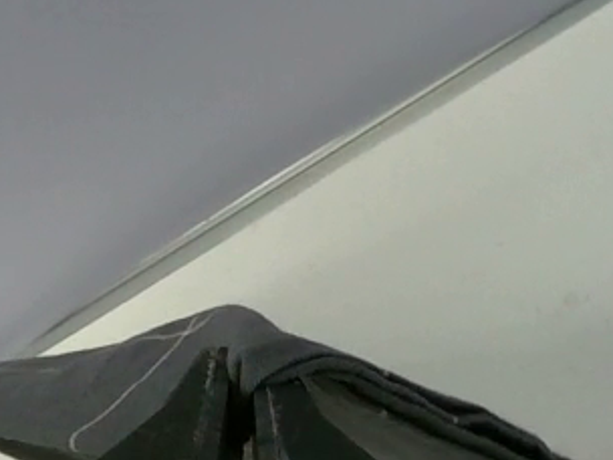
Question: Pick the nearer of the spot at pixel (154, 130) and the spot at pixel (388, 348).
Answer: spot at pixel (388, 348)

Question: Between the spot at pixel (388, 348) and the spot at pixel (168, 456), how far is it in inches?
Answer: 21.0

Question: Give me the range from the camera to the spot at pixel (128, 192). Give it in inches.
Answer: 31.6

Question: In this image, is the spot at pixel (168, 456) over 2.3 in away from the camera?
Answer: Yes

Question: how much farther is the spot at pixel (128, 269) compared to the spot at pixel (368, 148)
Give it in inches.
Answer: 5.3

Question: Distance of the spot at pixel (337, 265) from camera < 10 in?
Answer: No

